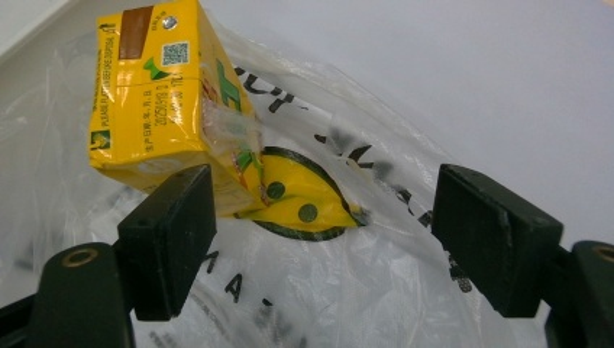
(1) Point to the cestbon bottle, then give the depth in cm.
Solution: I can't find the cestbon bottle in this picture.
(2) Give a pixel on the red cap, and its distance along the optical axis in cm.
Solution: I'd need a view that shows the red cap, and this one doesn't.
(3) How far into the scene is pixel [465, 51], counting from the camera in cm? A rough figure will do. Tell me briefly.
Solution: Around 22 cm.
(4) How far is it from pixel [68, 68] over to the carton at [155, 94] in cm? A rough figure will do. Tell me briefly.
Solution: About 9 cm, straight-line.
